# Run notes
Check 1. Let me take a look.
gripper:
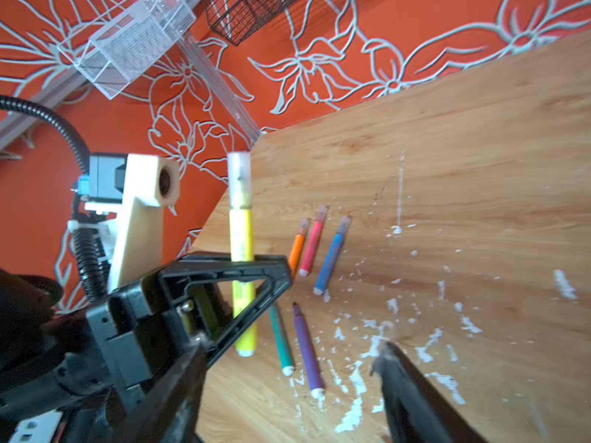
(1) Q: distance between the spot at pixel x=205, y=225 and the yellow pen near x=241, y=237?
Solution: about 607 millimetres
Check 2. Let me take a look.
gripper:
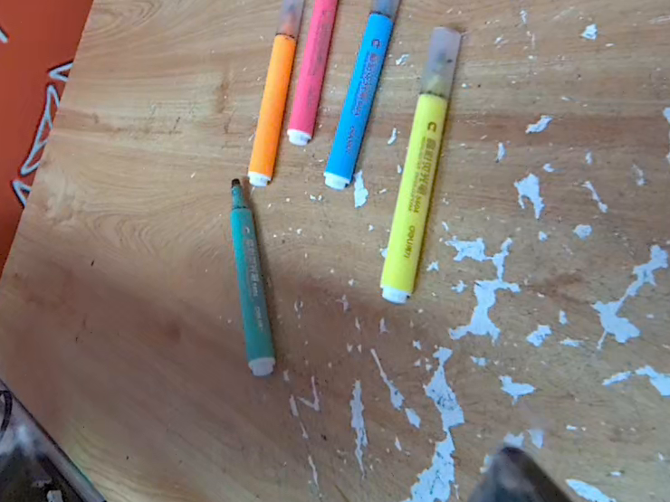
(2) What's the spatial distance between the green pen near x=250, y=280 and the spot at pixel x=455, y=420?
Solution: about 143 millimetres
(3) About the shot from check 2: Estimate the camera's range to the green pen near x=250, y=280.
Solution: about 375 millimetres
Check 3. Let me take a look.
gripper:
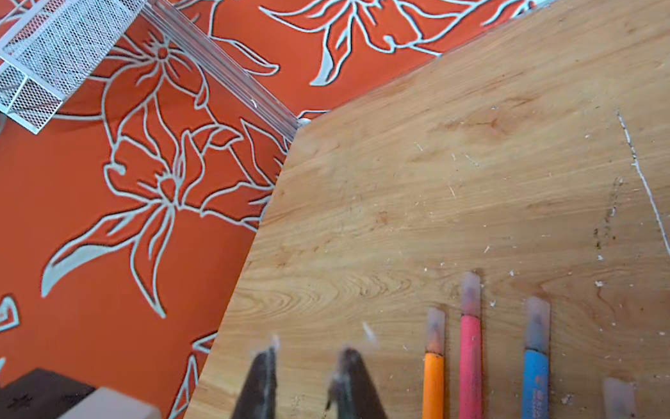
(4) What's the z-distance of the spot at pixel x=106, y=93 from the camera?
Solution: about 643 millimetres
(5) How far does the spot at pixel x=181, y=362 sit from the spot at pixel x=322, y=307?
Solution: about 283 millimetres
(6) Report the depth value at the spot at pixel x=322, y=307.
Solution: about 528 millimetres
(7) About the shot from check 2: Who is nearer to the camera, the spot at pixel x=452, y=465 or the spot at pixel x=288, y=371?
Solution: the spot at pixel x=452, y=465
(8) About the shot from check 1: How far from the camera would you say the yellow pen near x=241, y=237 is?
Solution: about 166 millimetres
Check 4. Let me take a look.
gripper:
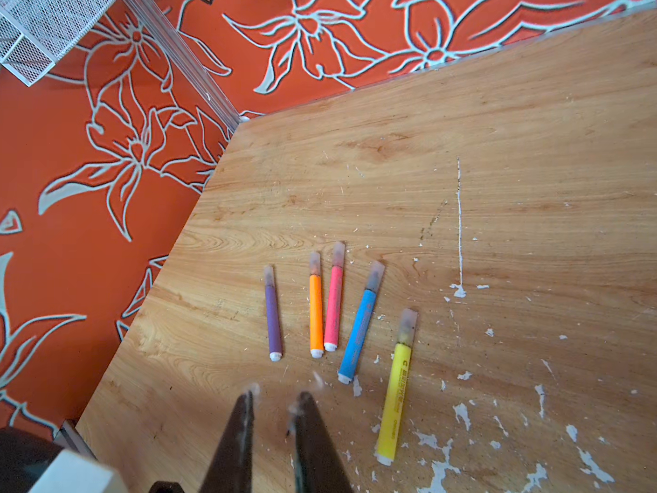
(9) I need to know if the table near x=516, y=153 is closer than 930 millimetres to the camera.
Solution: yes
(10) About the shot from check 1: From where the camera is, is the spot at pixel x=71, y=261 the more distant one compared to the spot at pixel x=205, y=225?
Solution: no
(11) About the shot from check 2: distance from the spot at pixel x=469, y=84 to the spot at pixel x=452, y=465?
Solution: about 167 millimetres
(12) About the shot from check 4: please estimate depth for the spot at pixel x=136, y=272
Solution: about 626 millimetres
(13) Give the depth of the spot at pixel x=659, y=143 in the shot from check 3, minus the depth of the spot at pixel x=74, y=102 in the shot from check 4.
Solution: -164 millimetres
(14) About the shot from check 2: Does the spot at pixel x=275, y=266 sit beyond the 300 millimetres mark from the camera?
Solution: yes
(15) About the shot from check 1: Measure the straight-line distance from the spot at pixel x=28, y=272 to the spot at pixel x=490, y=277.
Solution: about 793 millimetres
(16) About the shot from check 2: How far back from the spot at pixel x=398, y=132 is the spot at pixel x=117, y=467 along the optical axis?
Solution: about 103 millimetres
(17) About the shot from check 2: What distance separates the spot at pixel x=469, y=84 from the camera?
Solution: about 314 millimetres
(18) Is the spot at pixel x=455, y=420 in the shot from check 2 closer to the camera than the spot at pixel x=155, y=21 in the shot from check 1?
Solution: yes
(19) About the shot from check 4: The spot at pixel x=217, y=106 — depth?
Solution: about 766 millimetres
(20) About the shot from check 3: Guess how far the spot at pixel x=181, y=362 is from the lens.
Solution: about 678 millimetres
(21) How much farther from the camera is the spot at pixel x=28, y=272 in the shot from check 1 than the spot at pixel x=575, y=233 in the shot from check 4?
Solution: 166 millimetres
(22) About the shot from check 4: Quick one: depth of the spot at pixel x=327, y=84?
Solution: about 657 millimetres
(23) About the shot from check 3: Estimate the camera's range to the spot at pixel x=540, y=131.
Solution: about 423 millimetres
